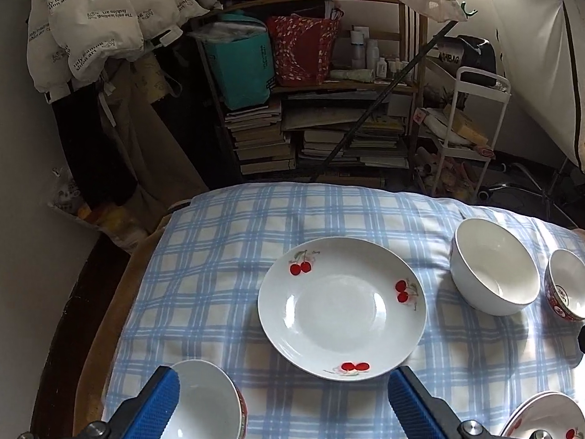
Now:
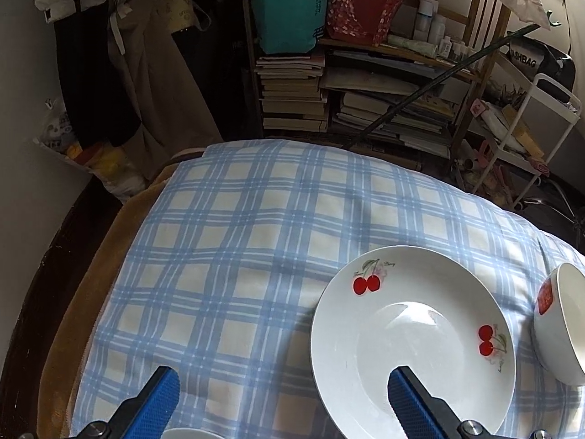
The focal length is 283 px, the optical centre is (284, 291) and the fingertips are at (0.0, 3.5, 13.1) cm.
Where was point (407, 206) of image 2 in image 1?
[332, 212]
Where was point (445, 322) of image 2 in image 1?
[366, 284]
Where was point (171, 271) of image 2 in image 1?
[174, 283]
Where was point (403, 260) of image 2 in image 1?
[326, 248]
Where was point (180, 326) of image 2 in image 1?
[182, 315]
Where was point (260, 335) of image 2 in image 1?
[232, 311]
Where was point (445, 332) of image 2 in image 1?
[367, 291]
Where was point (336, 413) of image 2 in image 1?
[285, 351]
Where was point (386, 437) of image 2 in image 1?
[324, 361]
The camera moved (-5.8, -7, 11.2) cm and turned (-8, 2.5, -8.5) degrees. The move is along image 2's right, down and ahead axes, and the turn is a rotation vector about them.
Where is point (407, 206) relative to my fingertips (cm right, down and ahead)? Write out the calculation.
In image 1: (332, 212)
Lens distortion: too large to triangulate
Depth ~ 27.8 cm
Right of the camera ~ 13.4 cm
Down from the camera ~ -9.4 cm
Offset = (right, down, depth) - fingertips = (13.4, -9.4, 27.8) - (0.0, 3.5, 13.1) = (13.4, -12.9, 14.7) cm
If I closed now, would that point be between the fingertips? no
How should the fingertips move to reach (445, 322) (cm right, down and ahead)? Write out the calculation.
In image 1: (366, 284)
Lens distortion: too large to triangulate
Depth ~ 22.7 cm
Right of the camera ~ 14.7 cm
Down from the camera ~ 2.8 cm
Offset = (right, down, depth) - fingertips = (14.7, 2.8, 22.7) - (0.0, 3.5, 13.1) = (14.7, -0.7, 9.6) cm
If I closed now, would that point be between the fingertips? no
